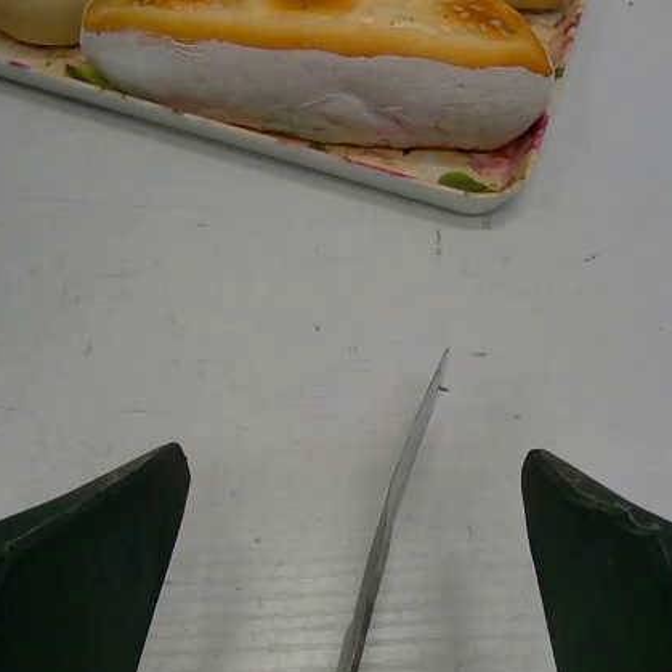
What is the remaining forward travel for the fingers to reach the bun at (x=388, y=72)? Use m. 0.173 m.
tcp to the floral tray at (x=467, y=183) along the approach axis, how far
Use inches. 6.4 in more.
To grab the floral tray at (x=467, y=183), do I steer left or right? Right, that's it.
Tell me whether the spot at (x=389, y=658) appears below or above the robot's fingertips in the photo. The spot at (x=389, y=658) appears below the robot's fingertips in the photo.
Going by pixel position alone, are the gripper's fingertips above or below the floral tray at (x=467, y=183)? The gripper's fingertips appear below the floral tray at (x=467, y=183) in the camera image.
